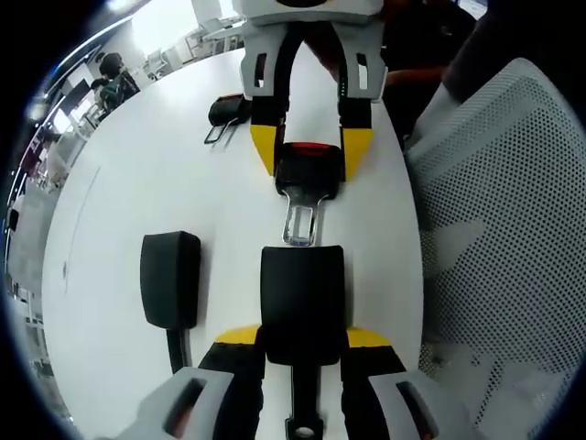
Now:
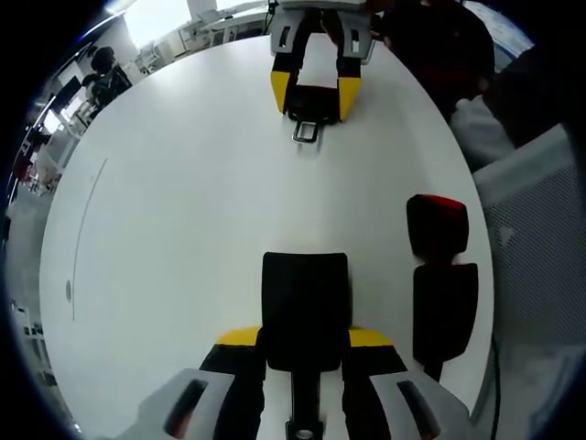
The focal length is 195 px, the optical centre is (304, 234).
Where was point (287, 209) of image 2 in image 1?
[189, 194]
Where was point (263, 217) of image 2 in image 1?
[174, 200]
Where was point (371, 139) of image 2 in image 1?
hidden
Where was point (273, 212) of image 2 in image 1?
[180, 196]
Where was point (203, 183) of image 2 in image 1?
[150, 178]
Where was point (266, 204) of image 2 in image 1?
[178, 191]
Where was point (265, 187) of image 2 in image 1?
[181, 178]
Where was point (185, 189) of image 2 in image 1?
[140, 183]
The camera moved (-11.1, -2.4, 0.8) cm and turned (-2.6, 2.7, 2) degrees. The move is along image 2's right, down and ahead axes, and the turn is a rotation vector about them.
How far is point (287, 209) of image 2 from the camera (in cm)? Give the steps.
Match in image 1: (189, 194)
Lens distortion: too large to triangulate
Estimated depth ~ 15.0 cm
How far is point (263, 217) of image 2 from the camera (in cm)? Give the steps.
Match in image 1: (174, 200)
Lens distortion: too large to triangulate
Estimated depth ~ 14.9 cm
